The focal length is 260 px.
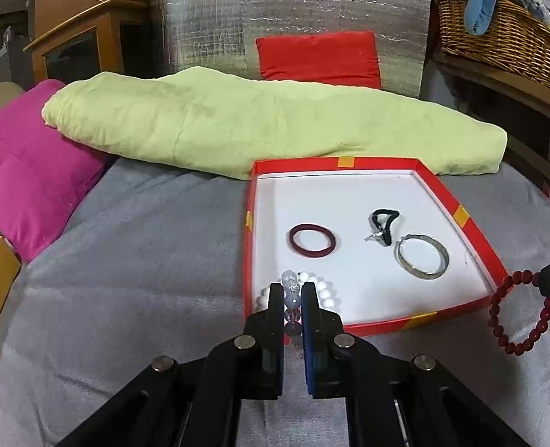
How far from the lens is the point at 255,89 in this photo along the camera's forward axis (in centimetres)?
47.6

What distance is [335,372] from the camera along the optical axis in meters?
0.070

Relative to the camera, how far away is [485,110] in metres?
0.751

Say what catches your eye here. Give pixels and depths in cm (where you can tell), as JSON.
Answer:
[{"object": "white bead bracelet", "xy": [323, 291]}, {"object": "pale pink bead bracelet", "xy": [290, 282]}, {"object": "dark red ring bangle", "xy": [312, 240]}, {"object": "green rolled blanket", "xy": [270, 128], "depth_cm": 37.8}, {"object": "magenta cushion", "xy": [19, 181]}, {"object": "black clip", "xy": [384, 222]}]

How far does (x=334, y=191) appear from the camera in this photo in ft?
1.153

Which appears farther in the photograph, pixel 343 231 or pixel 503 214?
pixel 503 214

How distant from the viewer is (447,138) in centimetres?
38.6

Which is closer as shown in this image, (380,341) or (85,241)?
(380,341)

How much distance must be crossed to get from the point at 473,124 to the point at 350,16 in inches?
24.25

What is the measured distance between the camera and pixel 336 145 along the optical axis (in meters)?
0.386

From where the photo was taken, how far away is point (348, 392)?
62 mm

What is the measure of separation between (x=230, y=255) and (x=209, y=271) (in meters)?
0.030

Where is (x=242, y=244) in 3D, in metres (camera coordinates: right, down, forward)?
(-0.037, 0.024, 0.291)

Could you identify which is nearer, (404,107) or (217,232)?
(217,232)

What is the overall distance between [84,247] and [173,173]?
0.186 metres

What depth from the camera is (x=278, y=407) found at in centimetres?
15.6

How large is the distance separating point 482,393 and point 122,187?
1.750 ft

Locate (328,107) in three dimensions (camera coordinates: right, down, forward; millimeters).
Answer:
(90, -199, 413)
